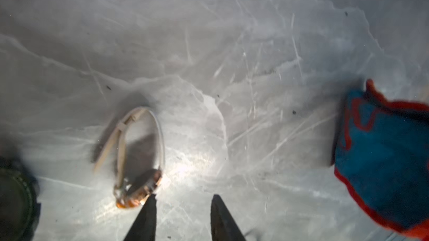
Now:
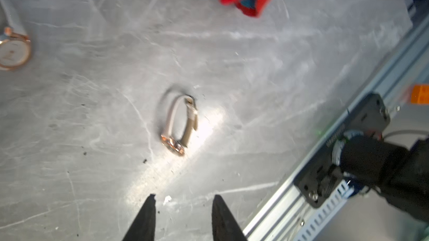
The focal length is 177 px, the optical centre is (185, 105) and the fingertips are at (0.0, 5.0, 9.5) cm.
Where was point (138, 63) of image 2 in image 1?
[235, 204]
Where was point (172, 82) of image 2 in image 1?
[253, 226]
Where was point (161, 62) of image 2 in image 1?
[253, 206]
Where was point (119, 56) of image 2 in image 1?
[223, 195]
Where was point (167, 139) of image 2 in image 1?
out of view
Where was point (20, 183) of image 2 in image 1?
out of view
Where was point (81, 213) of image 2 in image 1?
out of view
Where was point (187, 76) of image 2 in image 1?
[267, 223]
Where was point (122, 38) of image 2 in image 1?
[234, 179]
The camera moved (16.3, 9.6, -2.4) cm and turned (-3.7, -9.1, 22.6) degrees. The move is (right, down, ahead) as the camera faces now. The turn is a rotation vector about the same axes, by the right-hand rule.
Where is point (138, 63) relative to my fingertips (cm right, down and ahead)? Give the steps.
Match in image 1: (235, 204)
Lens distortion: small
Without the rotation = (235, 204) rotated by (3.7, 9.1, -22.6) degrees = (299, 163)
Disparity in x = 299 − 138 = 161 px
Pixels from centre = 299 − 185 = 114 px
Depth = (focal length × move right − pixels from centre × move ahead) / disparity = (177 × 16.3 − 114 × (-2.4)) / 161 = (2885.1 − (-273.6)) / 161 = 3158.7 / 161 = 19.6 cm
Right of the camera ≈ -5.2 cm
Down from the camera ≈ -4.3 cm
Offset = (right, down, depth) − fingertips = (-5.2, -4.3, 19.6) − (0.0, 5.0, 9.5) = (-5.2, -9.3, 10.1) cm
Between the fingers? no
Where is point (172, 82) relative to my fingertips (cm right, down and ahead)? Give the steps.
Match in image 1: (253, 226)
Lens distortion: small
Without the rotation = (253, 226) rotated by (3.7, 9.1, -22.6) degrees = (327, 178)
Disparity in x = 327 − 172 = 155 px
Pixels from centre = 327 − 185 = 142 px
Depth = (focal length × move right − pixels from centre × move ahead) / disparity = (177 × 16.3 − 142 × (-2.4)) / 155 = (2885.1 − (-340.8)) / 155 = 3225.9 / 155 = 20.8 cm
Right of the camera = (x − centre x) × depth / focal length = (172 − 185) × 20.8 / 177 = -1.5 cm
Down from the camera = (y − centre y) × depth / focal length = (82 − 105) × 20.8 / 177 = -2.7 cm
Offset = (right, down, depth) − fingertips = (-1.5, -2.7, 20.8) − (0.0, 5.0, 9.5) = (-1.5, -7.7, 11.3) cm
Between the fingers? no
